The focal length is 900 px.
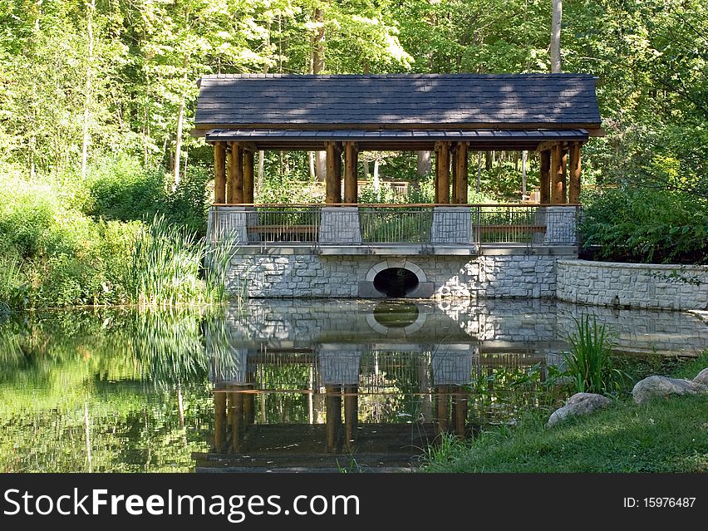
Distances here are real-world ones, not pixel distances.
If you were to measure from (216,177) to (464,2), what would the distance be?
15.6 m

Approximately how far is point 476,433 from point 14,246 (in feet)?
43.5

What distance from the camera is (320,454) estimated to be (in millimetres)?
7202

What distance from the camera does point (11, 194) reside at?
2018 cm

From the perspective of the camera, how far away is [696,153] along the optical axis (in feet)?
30.0

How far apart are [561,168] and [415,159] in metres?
17.5

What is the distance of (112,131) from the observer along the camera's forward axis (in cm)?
2940

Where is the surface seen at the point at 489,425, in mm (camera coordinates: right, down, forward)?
(1197, 1405, 7960)

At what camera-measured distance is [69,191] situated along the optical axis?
2395 cm

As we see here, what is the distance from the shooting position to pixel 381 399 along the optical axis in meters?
9.34

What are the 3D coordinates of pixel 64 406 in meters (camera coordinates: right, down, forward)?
(-2.89, 1.41, 9.01)

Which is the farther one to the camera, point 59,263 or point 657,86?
point 59,263

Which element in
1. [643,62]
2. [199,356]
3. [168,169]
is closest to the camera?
[643,62]

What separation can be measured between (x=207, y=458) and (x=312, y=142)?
1552 centimetres

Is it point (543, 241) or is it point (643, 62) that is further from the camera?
point (543, 241)

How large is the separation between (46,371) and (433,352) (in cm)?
503

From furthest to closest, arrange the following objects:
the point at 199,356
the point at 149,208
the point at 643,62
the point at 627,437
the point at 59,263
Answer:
the point at 149,208
the point at 59,263
the point at 199,356
the point at 643,62
the point at 627,437

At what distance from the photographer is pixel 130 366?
37.6 ft

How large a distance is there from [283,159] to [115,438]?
3010 cm

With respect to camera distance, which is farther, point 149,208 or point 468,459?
point 149,208

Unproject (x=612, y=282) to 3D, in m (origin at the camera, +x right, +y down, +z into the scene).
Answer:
(5.19, 0.35, 18.12)

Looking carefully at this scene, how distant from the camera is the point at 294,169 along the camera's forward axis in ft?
120

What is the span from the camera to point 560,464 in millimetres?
5867
